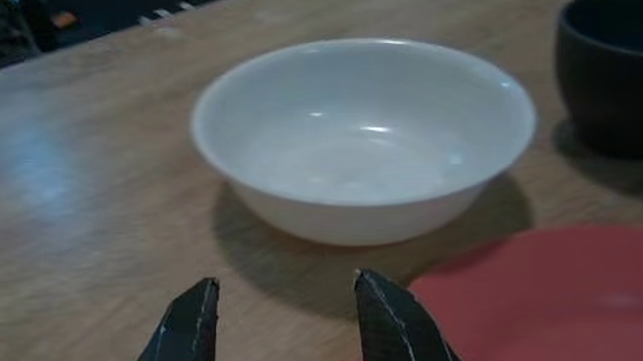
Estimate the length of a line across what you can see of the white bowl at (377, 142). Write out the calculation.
Physical size ≈ 14.4 cm
Endpoints: (195, 142), (528, 142)
Size in pixels = 528 − 195 = 333 px
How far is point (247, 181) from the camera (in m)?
0.234
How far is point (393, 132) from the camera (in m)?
0.310
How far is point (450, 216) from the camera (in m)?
0.233
